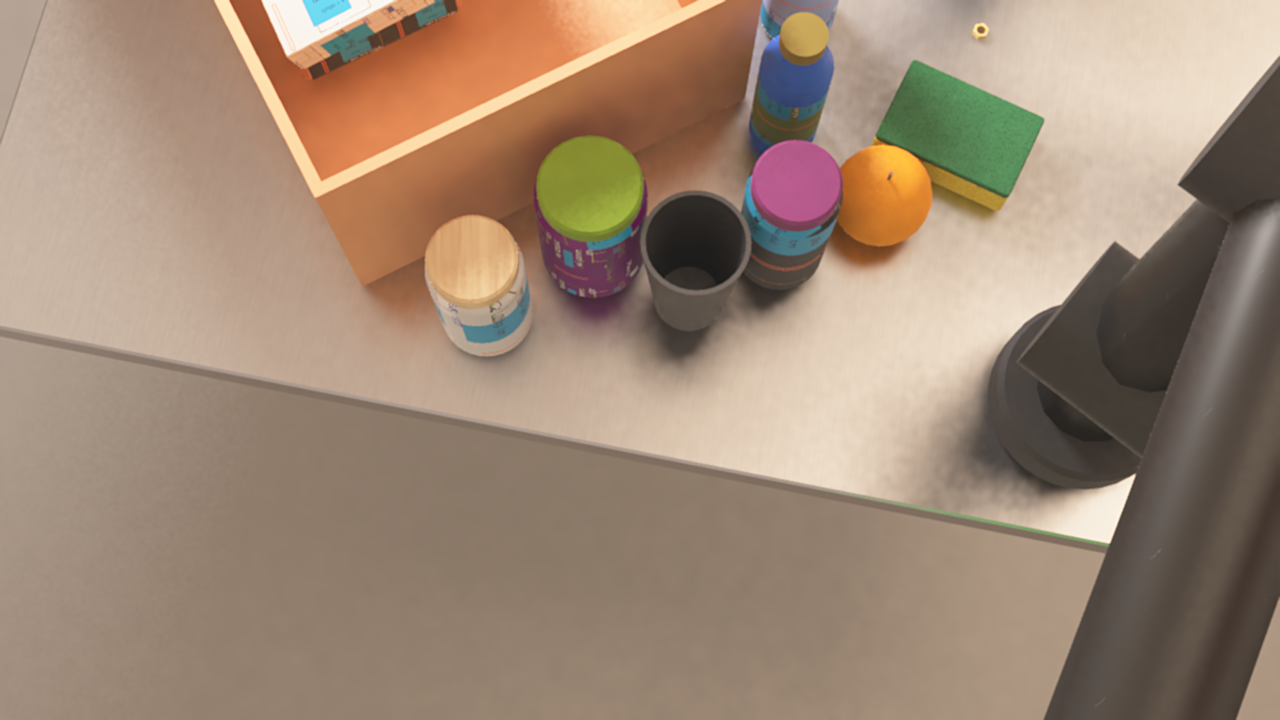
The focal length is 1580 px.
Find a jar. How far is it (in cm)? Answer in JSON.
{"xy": [591, 215], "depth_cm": 96.3}
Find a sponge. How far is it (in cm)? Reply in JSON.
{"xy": [960, 134], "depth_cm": 108.0}
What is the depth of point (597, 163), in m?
0.972
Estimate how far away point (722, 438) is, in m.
1.056
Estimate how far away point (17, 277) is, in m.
1.080
